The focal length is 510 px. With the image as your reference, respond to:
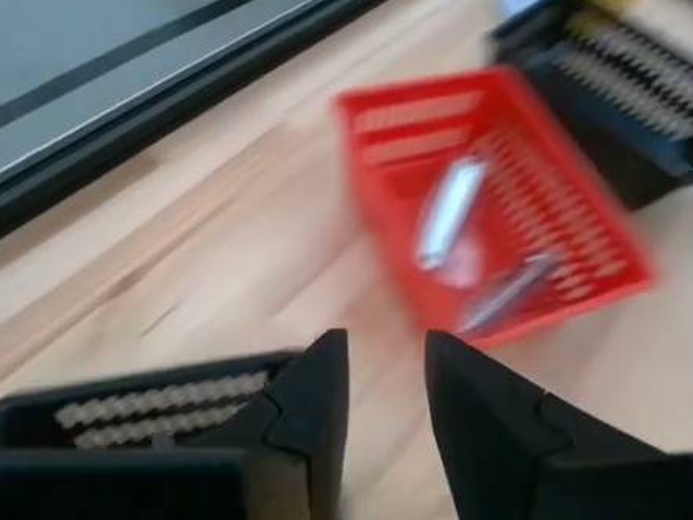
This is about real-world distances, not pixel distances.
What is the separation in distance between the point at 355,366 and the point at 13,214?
0.189m

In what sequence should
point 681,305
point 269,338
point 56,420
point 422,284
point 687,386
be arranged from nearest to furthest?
point 56,420 < point 422,284 < point 269,338 < point 687,386 < point 681,305

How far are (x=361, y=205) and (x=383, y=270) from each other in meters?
0.038

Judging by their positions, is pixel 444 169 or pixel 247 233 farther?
pixel 444 169

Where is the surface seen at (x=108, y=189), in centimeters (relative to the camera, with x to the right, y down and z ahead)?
(-13.2, -3.9, 27.9)

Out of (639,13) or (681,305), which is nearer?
(681,305)

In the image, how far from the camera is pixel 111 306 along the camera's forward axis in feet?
0.802

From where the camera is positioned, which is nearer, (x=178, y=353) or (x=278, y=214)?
(x=178, y=353)

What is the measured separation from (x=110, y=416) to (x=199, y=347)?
0.191 ft

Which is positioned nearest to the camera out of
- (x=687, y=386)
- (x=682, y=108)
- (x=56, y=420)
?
(x=56, y=420)

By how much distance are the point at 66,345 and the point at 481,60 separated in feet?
1.113

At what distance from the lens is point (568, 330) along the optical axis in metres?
0.276

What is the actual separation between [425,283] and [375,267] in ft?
0.199

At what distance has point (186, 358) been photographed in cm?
23.7

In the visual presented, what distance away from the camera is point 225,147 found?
0.306 meters

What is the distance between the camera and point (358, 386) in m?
0.243

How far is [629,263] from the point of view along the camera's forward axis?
0.242 metres

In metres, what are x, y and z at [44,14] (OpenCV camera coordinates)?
(-0.892, -0.724, 1.484)

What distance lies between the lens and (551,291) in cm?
27.8

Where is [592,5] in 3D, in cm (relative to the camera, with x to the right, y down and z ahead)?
(17.5, -18.1, 36.1)

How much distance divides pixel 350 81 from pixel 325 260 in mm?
146

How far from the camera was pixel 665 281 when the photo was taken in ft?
0.995

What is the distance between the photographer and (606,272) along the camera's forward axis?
25.4 centimetres
